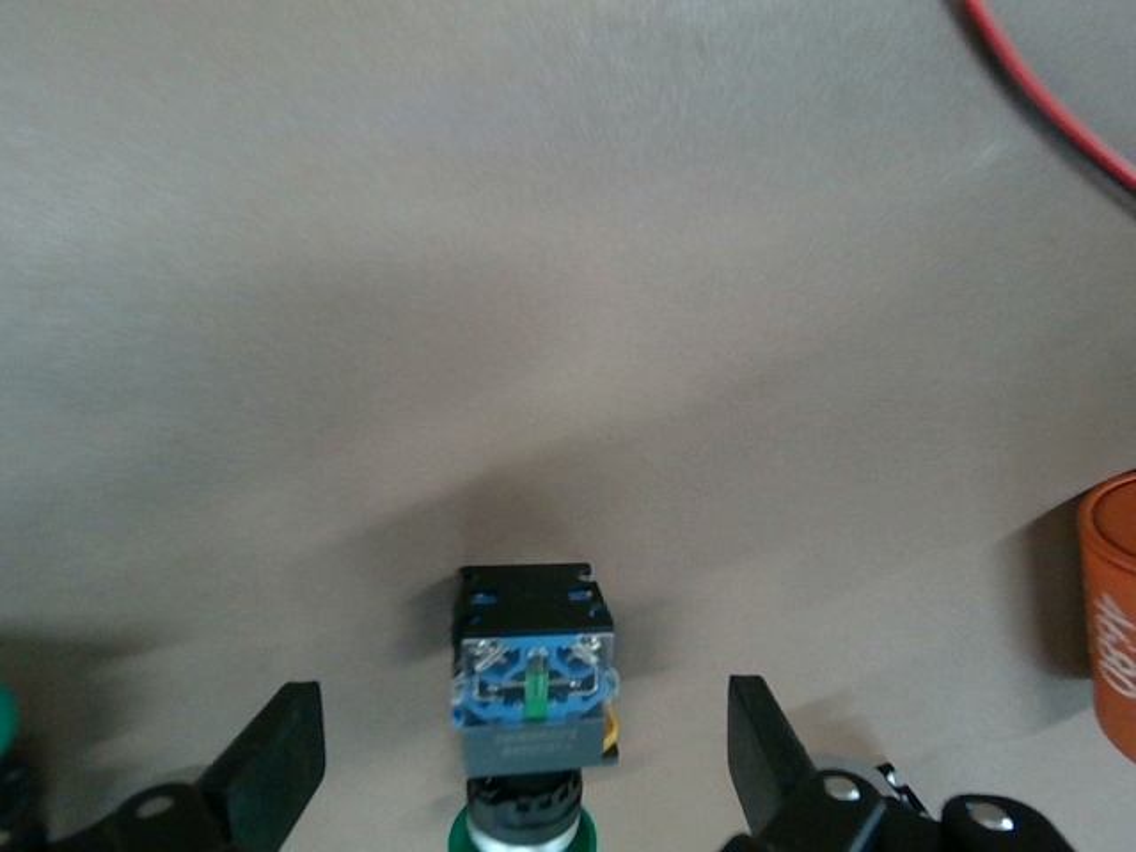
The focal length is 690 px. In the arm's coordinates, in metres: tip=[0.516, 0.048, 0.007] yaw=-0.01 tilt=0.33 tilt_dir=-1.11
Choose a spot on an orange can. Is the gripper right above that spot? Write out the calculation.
Orange can: pixel (1106, 522)
Spot straight below the gripper: (530, 693)
Gap right in the picture ≈ 0.158 m
Gap up in the picture ≈ 0.026 m
Picture right, in the arm's axes = (cos(yaw), sin(yaw)) = (cos(-0.01), sin(-0.01)) = (1.000, -0.010)
Picture up, in the arm's axes = (-sin(yaw), cos(yaw)) = (0.010, 1.000)
Move = gap right × picture right + gap up × picture up = 0.158 × (1.000, -0.010) + 0.026 × (0.010, 1.000) = (0.158, 0.024) m
New position = tip + move = (0.516, 0.048) + (0.158, 0.024) = (0.674, 0.072) m
Distance to move = √(0.158² + 0.024²) = 0.160 m
Lined up (within 0.02 m)? 0.160 ≥ 0.02, so no
